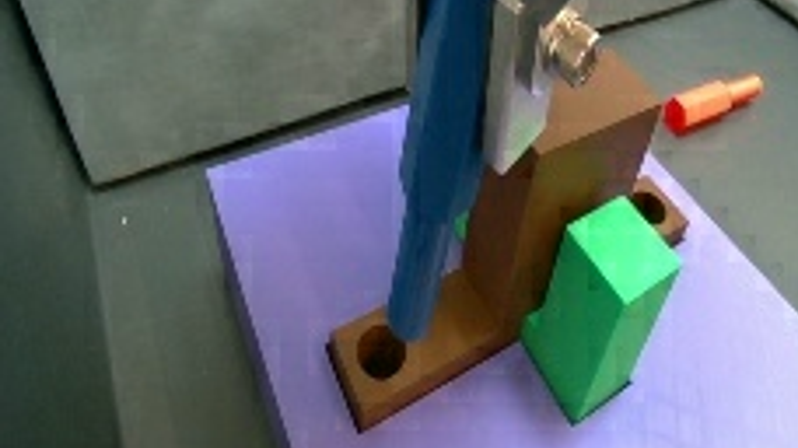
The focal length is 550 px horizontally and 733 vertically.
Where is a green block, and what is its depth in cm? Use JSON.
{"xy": [610, 281], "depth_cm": 18.4}
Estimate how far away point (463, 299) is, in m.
0.23
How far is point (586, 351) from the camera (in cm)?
20.0
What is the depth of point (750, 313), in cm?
25.6
